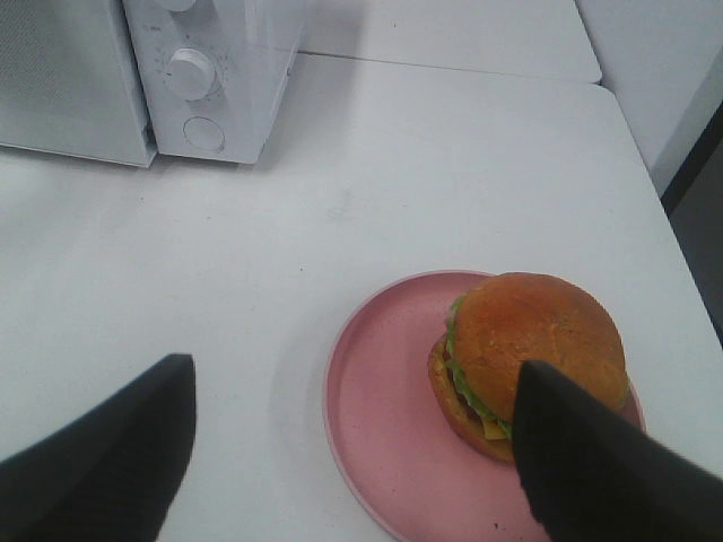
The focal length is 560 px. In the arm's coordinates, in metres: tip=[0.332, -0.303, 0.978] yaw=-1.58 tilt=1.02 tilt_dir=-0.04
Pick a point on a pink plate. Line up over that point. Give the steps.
Pink plate: at (427, 488)
Where the gripper would land: below the image
Gap right in the image ≈ 0.059 m
Gap up in the image ≈ 0.045 m
Image right, in the arm's axes = (cos(yaw), sin(yaw)) = (cos(-1.58), sin(-1.58)) = (-0.009, -1.000)
Image up, in the arm's axes = (-sin(yaw), cos(yaw)) = (1.000, -0.009)
Move = gap right · image right + gap up · image up = 0.059 · (-0.009, -1.000) + 0.045 · (1.000, -0.009) = (0.044, -0.059) m
Target = tip + move = (0.332, -0.303) + (0.044, -0.059) = (0.376, -0.362) m
Distance to move = √(0.044² + (-0.059)²) = 0.074 m
Lined up already (within 0.02 m)? 0.074 ≥ 0.02, so no
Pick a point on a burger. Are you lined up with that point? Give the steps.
Burger: at (517, 316)
Where the gripper would land: below the image
Gap right in the image ≈ 0.103 m
Gap up in the image ≈ 0.116 m
Image right, in the arm's axes = (cos(yaw), sin(yaw)) = (cos(-1.58), sin(-1.58)) = (-0.009, -1.000)
Image up, in the arm's axes = (-sin(yaw), cos(yaw)) = (1.000, -0.009)
Move = gap right · image right + gap up · image up = 0.103 · (-0.009, -1.000) + 0.116 · (1.000, -0.009) = (0.115, -0.104) m
Target = tip + move = (0.332, -0.303) + (0.115, -0.104) = (0.447, -0.407) m
Distance to move = √(0.115² + (-0.104)²) = 0.155 m
Lined up (within 0.02 m)? 0.155 ≥ 0.02, so no
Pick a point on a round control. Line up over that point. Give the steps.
Round control: at (192, 70)
Where the gripper would land: below the image
Gap right in the image ≈ -0.116 m
Gap up in the image ≈ 0.333 m
Image right, in the arm's axes = (cos(yaw), sin(yaw)) = (cos(-1.58), sin(-1.58)) = (-0.009, -1.000)
Image up, in the arm's axes = (-sin(yaw), cos(yaw)) = (1.000, -0.009)
Move = gap right · image right + gap up · image up = -0.116 · (-0.009, -1.000) + 0.333 · (1.000, -0.009) = (0.334, 0.113) m
Target = tip + move = (0.332, -0.303) + (0.334, 0.113) = (0.666, -0.190) m
Distance to move = √(0.334² + 0.113²) = 0.353 m
Lined up already (within 0.02 m)? 0.353 ≥ 0.02, so no
